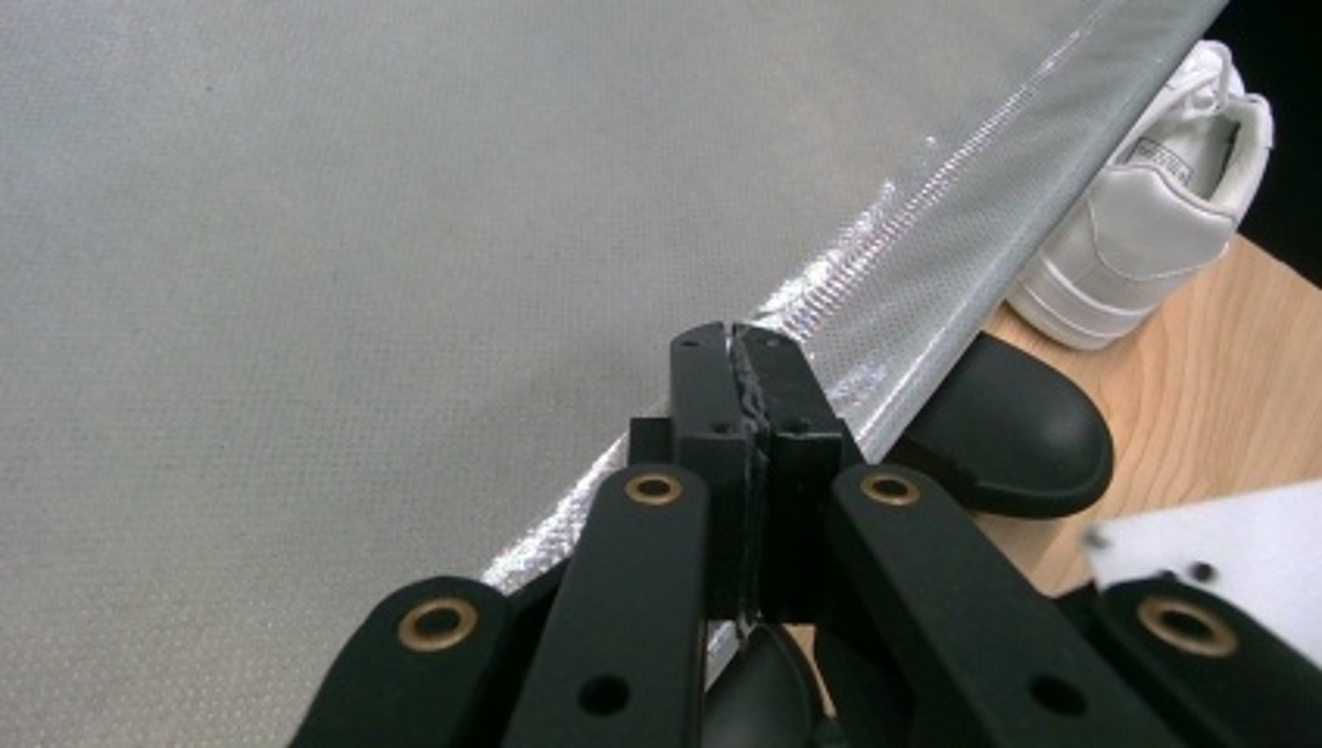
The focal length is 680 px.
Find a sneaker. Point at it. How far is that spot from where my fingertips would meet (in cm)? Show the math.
Where the fingertips would meet: at (721, 385), depth ≈ 11.2 cm
Sneaker: at (1148, 225), depth ≈ 31.9 cm
Forward = object depth - fingertip depth = 31.9 - 11.2 = 20.7 cm
Right of the fingertips ≈ 22.1 cm
Down from the fingertips ≈ -7.2 cm
Straight-line distance = √(forward² + right² + down²) = √(20.7² + 22.1² + (-7.2)²) = 31.1 cm
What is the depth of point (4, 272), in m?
0.123
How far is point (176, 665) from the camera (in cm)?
10.4
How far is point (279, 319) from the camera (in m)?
0.129
